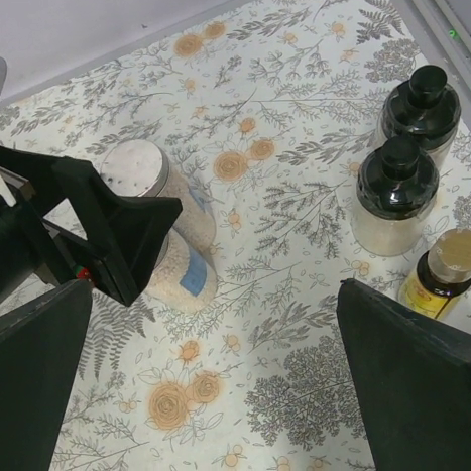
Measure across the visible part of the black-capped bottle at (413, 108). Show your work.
Physical span ~ 5.7 cm
Opposite edges: (386, 99), (458, 124)
Apparent span = sqrt((458 - 386)**2 + (124 - 99)**2) = 76 px
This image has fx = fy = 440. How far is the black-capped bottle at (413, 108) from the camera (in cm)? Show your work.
Depth = focal length * physical span / apparent span = 440 * 5.7 / 76 = 33.0 cm
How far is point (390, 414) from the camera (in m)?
0.105
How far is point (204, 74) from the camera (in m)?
0.561
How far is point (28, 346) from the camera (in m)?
0.103
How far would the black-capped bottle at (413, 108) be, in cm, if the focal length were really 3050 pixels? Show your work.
Depth = focal length * physical span / apparent span = 3050 * 5.7 / 76 = 228.8 cm
